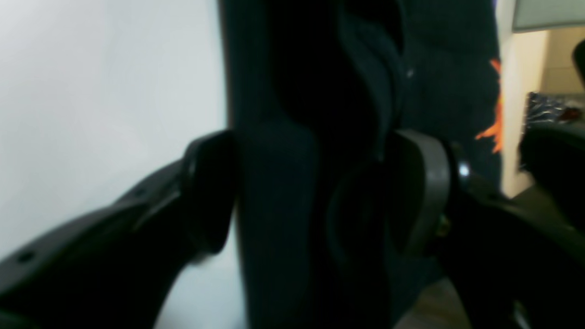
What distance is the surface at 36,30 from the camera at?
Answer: approximately 0.073 metres
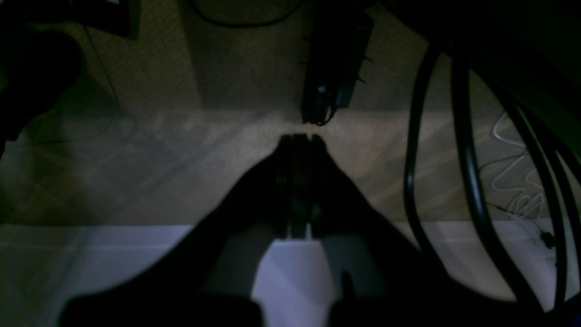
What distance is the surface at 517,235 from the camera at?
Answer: approximately 1.337 metres
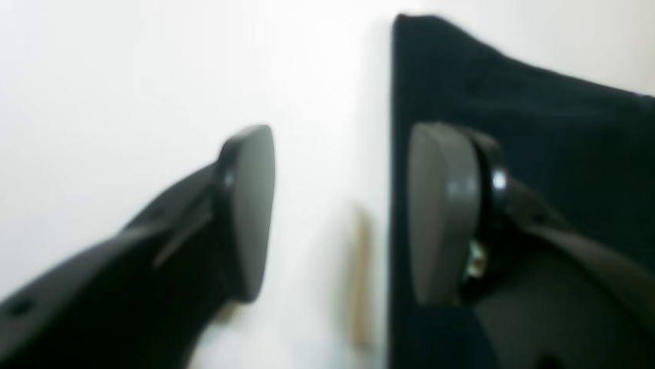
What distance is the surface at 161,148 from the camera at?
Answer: approximately 0.119 metres
